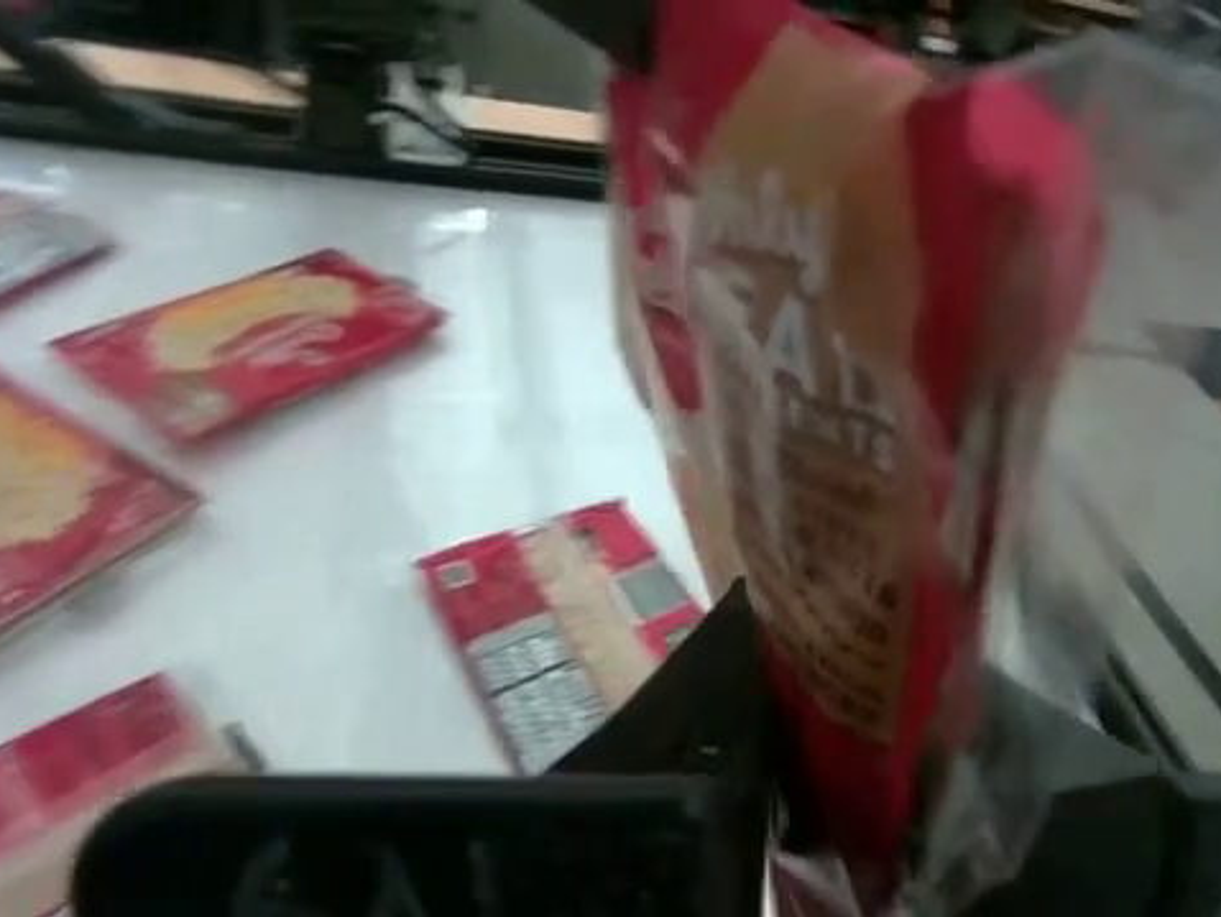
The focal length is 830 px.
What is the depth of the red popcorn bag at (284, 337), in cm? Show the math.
True size ~ 15.8 cm
Edge pixels: (111, 395), (414, 294)
Size in pixels = sqrt((414 - 111)**2 + (395 - 294)**2) = 319 px
Depth = focal length * true size / size in pixels = 830 * 15.8 / 319 = 41.1 cm
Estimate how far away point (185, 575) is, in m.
0.333
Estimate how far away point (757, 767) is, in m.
0.064
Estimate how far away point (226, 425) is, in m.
0.383
